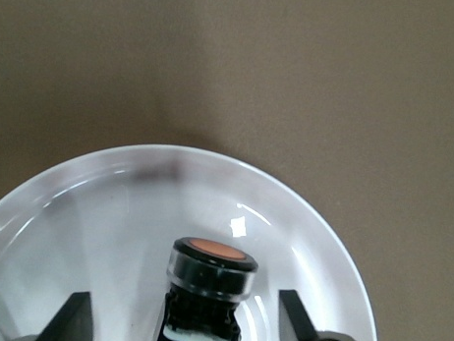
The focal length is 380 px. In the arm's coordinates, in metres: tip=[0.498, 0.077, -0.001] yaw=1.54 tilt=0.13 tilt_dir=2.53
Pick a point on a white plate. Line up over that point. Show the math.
White plate: at (94, 224)
Where the gripper would land: (184, 303)
Gap right in the picture ≈ -0.037 m
Gap up in the picture ≈ 0.036 m
Picture right, in the arm's axes = (cos(yaw), sin(yaw)) = (cos(1.54), sin(1.54)) = (0.031, 1.000)
Picture up, in the arm's axes = (-sin(yaw), cos(yaw)) = (-1.000, 0.031)
Move = gap right × picture right + gap up × picture up = -0.037 × (0.031, 1.000) + 0.036 × (-1.000, 0.031) = (-0.037, -0.036) m
Goal = tip + move = (0.498, 0.077) + (-0.037, -0.036) = (0.461, 0.041) m
Length of the move = √((-0.037)² + (-0.036)²) = 0.052 m
Lined up before moving (within 0.02 m)? 0.052 ≥ 0.02, so no
